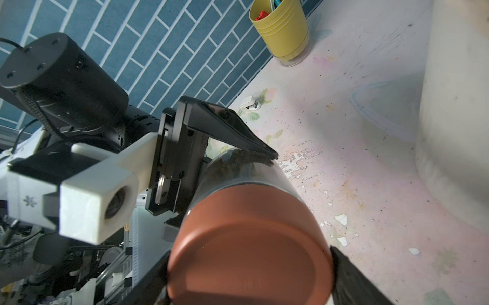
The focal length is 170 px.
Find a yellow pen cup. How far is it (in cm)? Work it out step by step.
Pixel: (283, 28)
Opposite edges: (258, 33), (309, 33)
Apparent size = 309 - 258 = 51 px
Physical size: about 13.2 cm
Distance from the camera = focal length * physical size / apparent size = 170 * 13.2 / 51 = 44.0 cm
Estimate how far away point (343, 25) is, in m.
0.459
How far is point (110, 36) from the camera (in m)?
0.435
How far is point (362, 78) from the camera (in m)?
0.386
